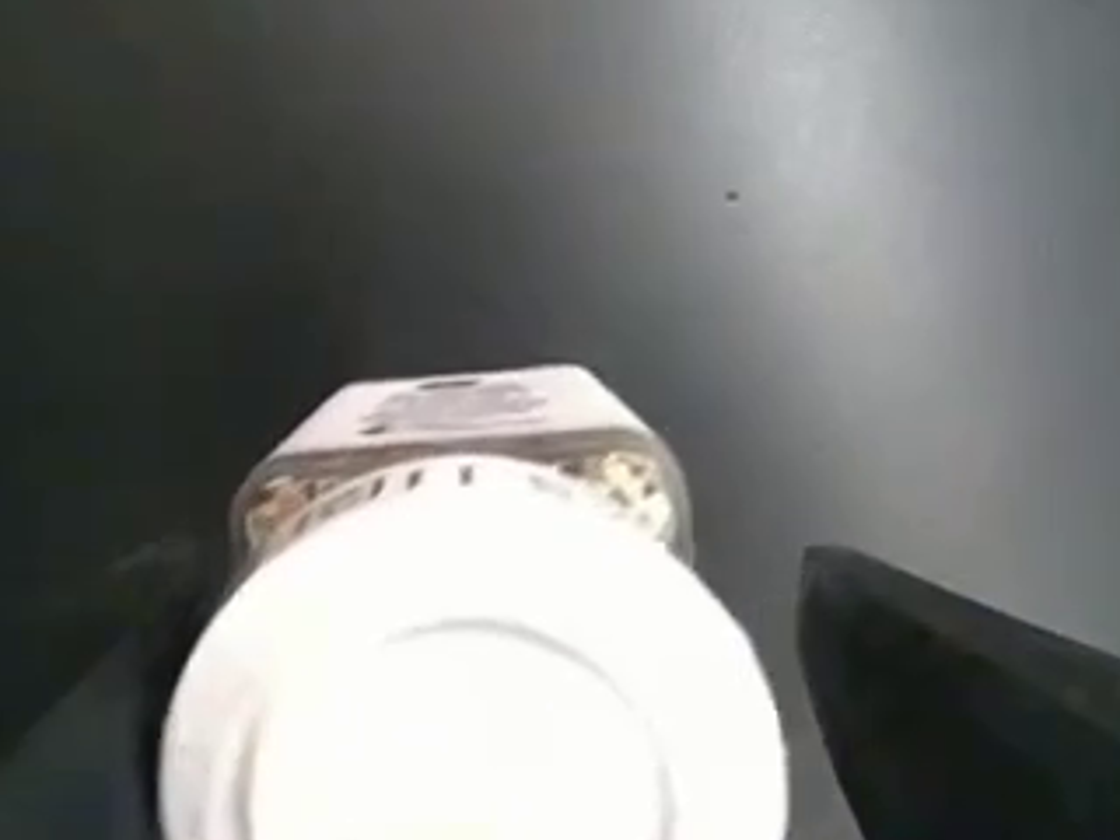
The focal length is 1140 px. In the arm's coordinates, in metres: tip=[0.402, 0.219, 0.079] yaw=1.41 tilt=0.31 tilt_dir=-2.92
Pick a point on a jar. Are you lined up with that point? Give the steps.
Jar: pixel (470, 687)
Where the gripper would land: (508, 590)
Error right in the image ≈ -0.001 m
Error up in the image ≈ 0.002 m
Image right, in the arm's axes = (cos(yaw), sin(yaw)) = (cos(1.41), sin(1.41)) = (0.160, 0.987)
Image up, in the arm's axes = (-sin(yaw), cos(yaw)) = (-0.987, 0.160)
Move = error right × image right + error up × image up = -0.001 × (0.160, 0.987) + 0.002 × (-0.987, 0.160) = (-0.002, -0.001) m
New position = tip + move = (0.402, 0.219) + (-0.002, -0.001) = (0.400, 0.218) m
Distance to move = √((-0.002)² + (-0.001)²) = 0.002 m
Lined up (within 0.02 m)? 0.002 < 0.02, so yes
